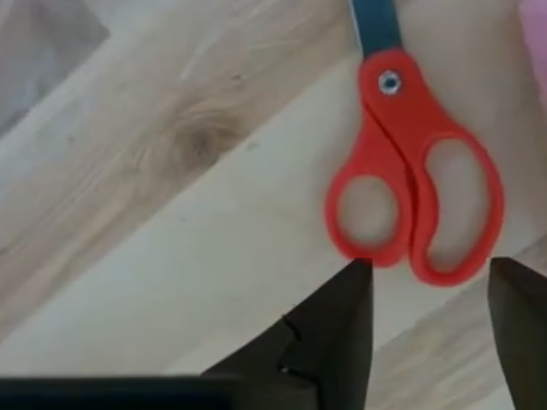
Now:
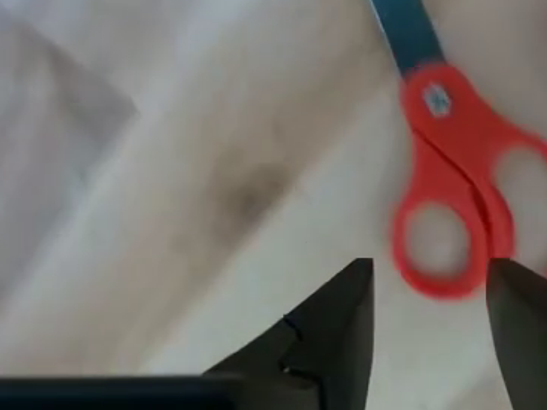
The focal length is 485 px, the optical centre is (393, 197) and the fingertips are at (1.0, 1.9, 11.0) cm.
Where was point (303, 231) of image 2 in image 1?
[246, 180]
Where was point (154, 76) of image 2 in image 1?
[130, 3]
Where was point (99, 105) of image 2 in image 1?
[69, 18]
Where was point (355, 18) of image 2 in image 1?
out of view
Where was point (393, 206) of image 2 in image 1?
[332, 172]
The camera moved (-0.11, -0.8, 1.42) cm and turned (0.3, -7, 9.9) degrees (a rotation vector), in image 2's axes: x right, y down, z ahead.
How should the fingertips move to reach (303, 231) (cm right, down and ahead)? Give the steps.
Same point in image 1: (246, 180)
Lens distortion: small
With the camera's turn undone = (246, 180) rotated by (-0.3, 7, -9.9) degrees = (308, 203)
Disparity in y = 203 - 231 = -28 px
Pixels from centre = 203 - 197 = 6 px
Depth = (focal length * move down - pixels from centre * move ahead) / disparity = (485 * (-0.8) - 6 * 1.42) / (-28) = (-388 - 8.52) / (-28) = -396.52 / (-28) = 14.2 cm
Right of the camera = (x - centre x) * depth / focal length = (303 - 393) * 14.2 / 485 = -2.6 cm
Down from the camera = (y - centre y) * depth / focal length = (231 - 197) * 14.2 / 485 = 1.0 cm
From the fingertips = (right, down, depth) - fingertips = (-2.6, 1.0, 14.2) - (1.0, 1.9, 11.0) = (-3.6, -0.9, 3.2) cm
If I closed now, would that point be between the fingertips? no
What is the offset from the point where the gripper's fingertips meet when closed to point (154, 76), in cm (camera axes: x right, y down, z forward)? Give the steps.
Same point in image 1: (130, 3)
Lens distortion: small
With the camera's turn undone = (130, 3) rotated by (-0.3, 7, -9.9) degrees = (176, 57)
Disparity in x = 176 - 154 = 22 px
Pixels from centre = 176 - 393 = -217 px
Depth = (focal length * move right - pixels from centre * move ahead) / disparity = (485 * (-0.11) - (-217) * 1.42) / 22 = (-53.35 - (-308.14)) / 22 = 254.79 / 22 = 11.6 cm
Right of the camera = (x - centre x) * depth / focal length = (154 - 393) * 11.6 / 485 = -5.7 cm
Down from the camera = (y - centre y) * depth / focal length = (76 - 197) * 11.6 / 485 = -2.9 cm
From the fingertips = (right, down, depth) - fingertips = (-5.7, -2.9, 11.6) - (1.0, 1.9, 11.0) = (-6.7, -4.8, 0.6) cm
If I closed now, would that point be between the fingertips? no
